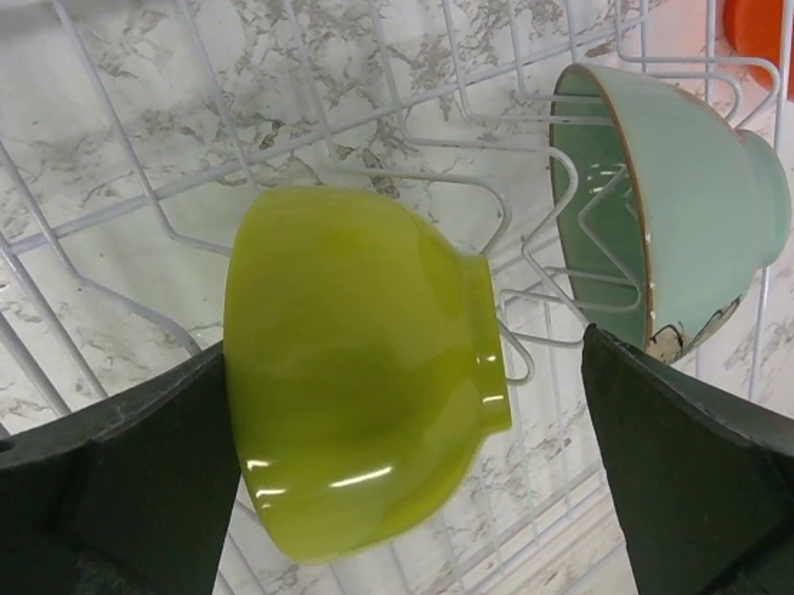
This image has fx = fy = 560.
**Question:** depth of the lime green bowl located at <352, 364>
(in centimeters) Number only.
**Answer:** 12.5

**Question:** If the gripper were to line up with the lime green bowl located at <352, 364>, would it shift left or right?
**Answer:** left

